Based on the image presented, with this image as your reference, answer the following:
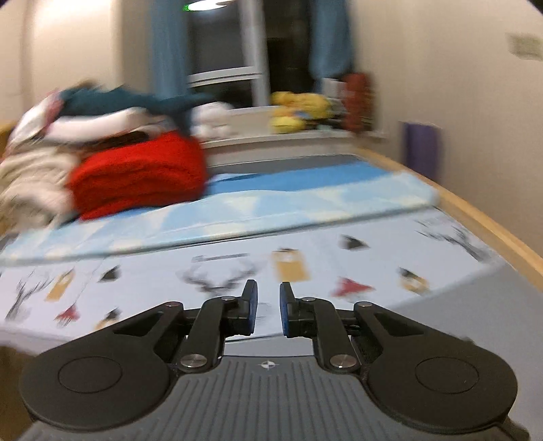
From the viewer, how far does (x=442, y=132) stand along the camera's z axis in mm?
1020

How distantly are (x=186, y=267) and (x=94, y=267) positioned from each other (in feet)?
0.968

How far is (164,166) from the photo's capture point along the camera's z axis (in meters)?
0.823

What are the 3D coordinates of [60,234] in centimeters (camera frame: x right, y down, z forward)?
(-83.1, 2.8, 76.8)

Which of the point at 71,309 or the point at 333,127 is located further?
the point at 333,127

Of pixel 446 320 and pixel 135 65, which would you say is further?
pixel 135 65

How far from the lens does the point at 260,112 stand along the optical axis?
1.987 meters

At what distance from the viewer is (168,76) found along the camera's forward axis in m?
1.572

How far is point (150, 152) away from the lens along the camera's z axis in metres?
0.833

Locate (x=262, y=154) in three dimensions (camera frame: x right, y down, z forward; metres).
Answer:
(-0.030, -0.402, 1.362)

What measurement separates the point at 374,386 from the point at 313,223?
0.661 m

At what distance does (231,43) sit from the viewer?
1.750 metres

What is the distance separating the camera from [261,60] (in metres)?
1.840

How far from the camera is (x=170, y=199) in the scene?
2.904 ft

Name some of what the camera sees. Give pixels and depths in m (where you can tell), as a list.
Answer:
- wooden bed rail (491, 231)
- light blue cover (271, 203): 0.834 m
- red folded knit (142, 173): 0.806 m

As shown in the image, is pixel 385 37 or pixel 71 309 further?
pixel 385 37

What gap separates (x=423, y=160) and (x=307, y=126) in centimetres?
68.9

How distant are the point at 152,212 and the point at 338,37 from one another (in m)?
1.824
